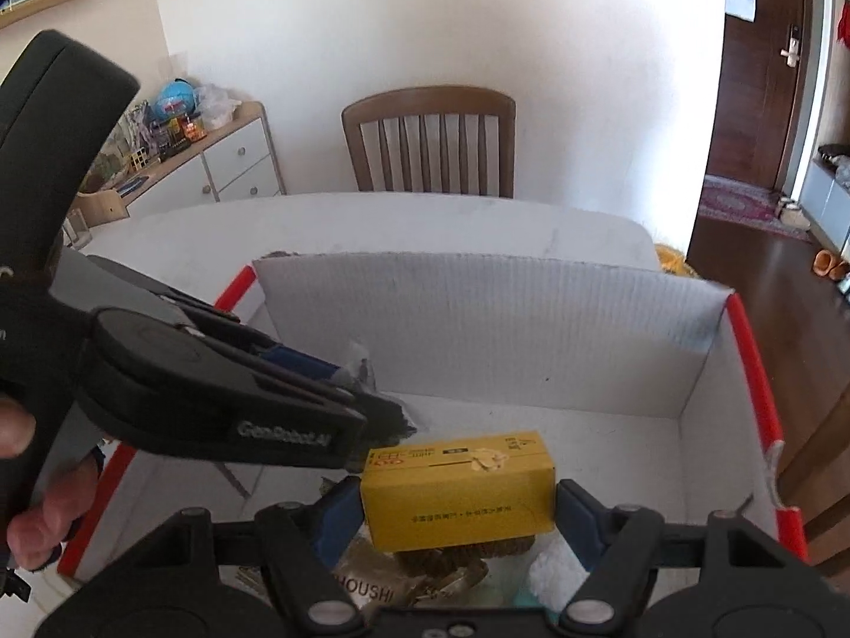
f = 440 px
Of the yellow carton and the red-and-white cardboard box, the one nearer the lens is the yellow carton.
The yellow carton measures 35 mm across.
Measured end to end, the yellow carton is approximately 60 mm.
